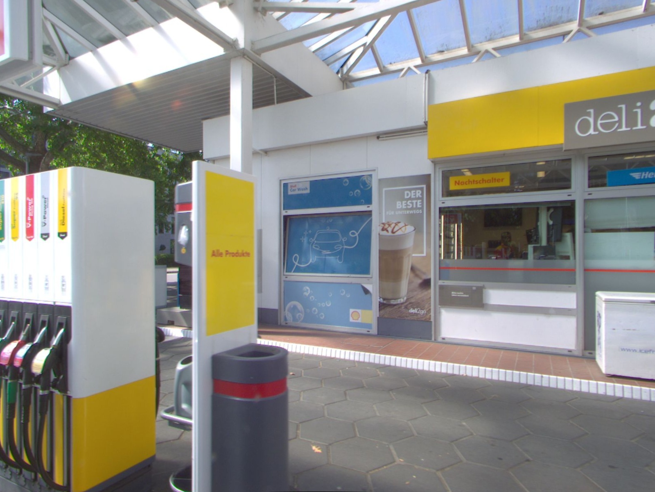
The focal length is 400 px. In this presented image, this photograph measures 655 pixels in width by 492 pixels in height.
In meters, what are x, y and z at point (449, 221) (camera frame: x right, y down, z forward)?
(2.58, -0.50, 8.58)

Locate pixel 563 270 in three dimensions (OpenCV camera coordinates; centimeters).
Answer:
(333, 34, 575)

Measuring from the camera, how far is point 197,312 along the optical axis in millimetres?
7694

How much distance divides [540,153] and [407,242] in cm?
229

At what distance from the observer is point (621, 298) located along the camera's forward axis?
4876mm

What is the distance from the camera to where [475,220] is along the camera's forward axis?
11057mm

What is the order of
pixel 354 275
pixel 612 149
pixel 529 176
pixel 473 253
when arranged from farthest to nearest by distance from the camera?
pixel 473 253 → pixel 529 176 → pixel 354 275 → pixel 612 149

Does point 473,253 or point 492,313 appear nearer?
point 492,313

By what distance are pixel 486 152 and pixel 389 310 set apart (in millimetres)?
2826

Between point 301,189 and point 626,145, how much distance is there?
4.98 meters

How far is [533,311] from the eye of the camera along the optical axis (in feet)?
19.4

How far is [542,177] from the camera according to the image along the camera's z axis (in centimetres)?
788

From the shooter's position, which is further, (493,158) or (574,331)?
(493,158)

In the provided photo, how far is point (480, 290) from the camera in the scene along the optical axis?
20.3 ft

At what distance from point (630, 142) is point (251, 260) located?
534cm

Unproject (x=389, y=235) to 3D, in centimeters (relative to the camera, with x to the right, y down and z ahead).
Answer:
(105, -16, 691)

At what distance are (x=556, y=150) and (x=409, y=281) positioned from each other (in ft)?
9.21

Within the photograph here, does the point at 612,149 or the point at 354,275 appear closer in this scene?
the point at 612,149

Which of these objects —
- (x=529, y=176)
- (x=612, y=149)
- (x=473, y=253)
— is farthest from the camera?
(x=473, y=253)

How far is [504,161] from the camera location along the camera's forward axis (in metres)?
6.14

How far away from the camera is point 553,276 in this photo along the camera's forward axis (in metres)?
5.81

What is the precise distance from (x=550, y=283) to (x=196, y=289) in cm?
625

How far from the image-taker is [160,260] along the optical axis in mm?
1998
